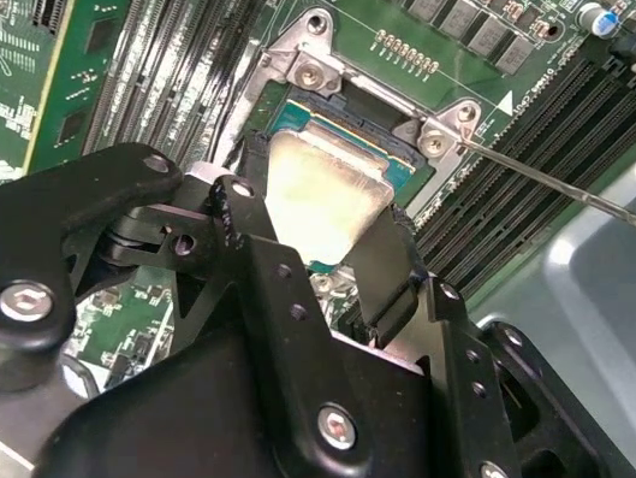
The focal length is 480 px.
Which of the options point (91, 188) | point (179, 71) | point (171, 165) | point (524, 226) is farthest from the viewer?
point (524, 226)

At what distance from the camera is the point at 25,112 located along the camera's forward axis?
0.15 m

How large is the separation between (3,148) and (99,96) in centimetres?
4.5

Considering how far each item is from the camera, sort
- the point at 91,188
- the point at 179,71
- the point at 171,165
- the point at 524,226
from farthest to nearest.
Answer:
the point at 524,226 → the point at 179,71 → the point at 171,165 → the point at 91,188

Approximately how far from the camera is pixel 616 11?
13.6 centimetres

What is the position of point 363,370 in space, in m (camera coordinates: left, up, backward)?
(-0.008, -0.023, -0.086)

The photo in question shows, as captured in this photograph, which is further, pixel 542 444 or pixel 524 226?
pixel 524 226

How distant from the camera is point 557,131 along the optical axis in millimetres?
158

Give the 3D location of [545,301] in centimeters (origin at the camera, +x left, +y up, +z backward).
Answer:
(-8.4, -2.3, -18.3)

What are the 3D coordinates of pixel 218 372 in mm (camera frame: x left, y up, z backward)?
(14, -19, -68)

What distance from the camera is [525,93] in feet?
0.50

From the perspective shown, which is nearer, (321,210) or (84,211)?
(84,211)

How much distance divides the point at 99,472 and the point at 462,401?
2.27 inches

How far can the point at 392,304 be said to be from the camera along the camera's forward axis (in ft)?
0.43

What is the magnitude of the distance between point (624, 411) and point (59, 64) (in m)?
0.18

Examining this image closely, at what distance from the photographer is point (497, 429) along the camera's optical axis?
0.267 ft

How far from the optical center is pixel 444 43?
142 millimetres

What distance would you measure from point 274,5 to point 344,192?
0.189 feet

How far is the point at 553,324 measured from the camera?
175 millimetres

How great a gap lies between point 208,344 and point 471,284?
0.15 metres

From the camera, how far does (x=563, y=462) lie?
0.09 metres

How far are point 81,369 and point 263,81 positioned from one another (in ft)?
0.51

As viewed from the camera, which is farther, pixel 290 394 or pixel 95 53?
pixel 95 53
